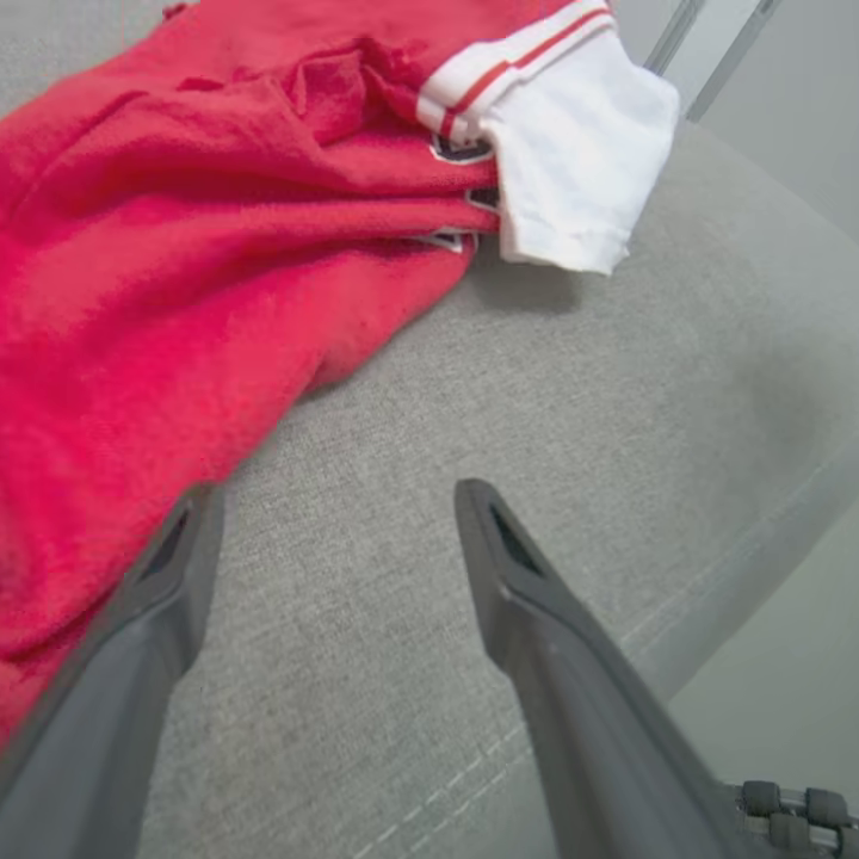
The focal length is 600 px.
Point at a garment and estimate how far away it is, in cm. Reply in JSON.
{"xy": [175, 266], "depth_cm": 13.4}
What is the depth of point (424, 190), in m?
0.177
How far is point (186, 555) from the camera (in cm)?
8.5
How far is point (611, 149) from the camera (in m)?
0.214
